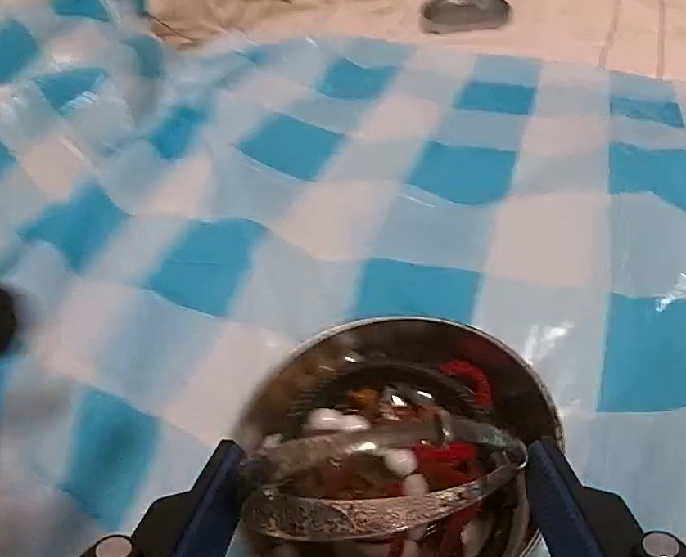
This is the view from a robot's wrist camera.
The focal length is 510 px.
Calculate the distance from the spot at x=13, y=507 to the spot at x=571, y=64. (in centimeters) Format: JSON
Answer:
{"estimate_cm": 50.0}
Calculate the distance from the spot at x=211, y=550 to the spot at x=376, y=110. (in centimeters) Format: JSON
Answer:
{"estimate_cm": 32.1}
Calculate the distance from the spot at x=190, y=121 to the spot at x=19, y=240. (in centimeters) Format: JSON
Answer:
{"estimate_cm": 15.5}
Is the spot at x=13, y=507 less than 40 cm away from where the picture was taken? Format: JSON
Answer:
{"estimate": true}
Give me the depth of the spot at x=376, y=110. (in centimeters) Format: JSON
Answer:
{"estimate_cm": 35.1}
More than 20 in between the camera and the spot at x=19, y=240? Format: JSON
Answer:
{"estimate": false}
